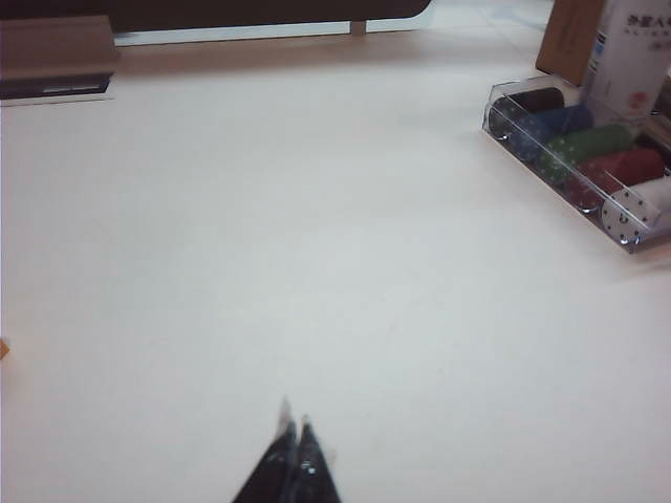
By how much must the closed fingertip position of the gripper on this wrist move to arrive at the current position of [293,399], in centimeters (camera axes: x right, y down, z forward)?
(-1.9, 4.9, 17.9)

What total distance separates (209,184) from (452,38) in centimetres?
45.6

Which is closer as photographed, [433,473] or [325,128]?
[433,473]

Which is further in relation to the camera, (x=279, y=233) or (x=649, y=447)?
(x=279, y=233)

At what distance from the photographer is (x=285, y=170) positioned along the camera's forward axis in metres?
0.45

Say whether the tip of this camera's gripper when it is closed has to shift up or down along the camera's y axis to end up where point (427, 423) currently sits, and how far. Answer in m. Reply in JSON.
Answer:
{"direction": "down", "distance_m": 0.059}

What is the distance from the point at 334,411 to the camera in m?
0.27

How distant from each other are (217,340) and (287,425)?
0.08m

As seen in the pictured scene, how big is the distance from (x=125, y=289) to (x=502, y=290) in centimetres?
26.6

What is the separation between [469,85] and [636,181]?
266 millimetres

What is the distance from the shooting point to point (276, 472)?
0.08 m

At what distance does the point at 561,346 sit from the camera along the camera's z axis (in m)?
0.30

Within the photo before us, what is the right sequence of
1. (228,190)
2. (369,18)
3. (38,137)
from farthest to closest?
1. (369,18)
2. (38,137)
3. (228,190)

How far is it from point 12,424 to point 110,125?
33.9 centimetres

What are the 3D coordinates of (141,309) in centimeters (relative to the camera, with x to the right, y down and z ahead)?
(-13.5, 4.0, 32.3)

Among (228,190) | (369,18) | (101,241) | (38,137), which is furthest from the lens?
(369,18)

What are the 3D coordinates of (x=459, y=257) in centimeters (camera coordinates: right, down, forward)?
(9.0, 0.6, 36.2)

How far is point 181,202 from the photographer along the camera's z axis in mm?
410

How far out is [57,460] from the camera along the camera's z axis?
0.25m

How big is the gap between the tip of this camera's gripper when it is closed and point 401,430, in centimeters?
18.1

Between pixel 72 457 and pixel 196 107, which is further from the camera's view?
pixel 196 107

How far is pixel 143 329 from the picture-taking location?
1.021ft

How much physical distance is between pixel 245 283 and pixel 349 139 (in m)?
0.21

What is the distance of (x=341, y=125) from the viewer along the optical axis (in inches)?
20.01

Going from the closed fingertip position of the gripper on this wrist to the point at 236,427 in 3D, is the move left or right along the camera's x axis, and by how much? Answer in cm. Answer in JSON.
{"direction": "left", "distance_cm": 4.9}

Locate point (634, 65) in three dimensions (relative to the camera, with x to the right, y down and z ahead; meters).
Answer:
(0.253, -0.159, 0.412)

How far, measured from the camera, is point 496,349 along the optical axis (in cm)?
30.1
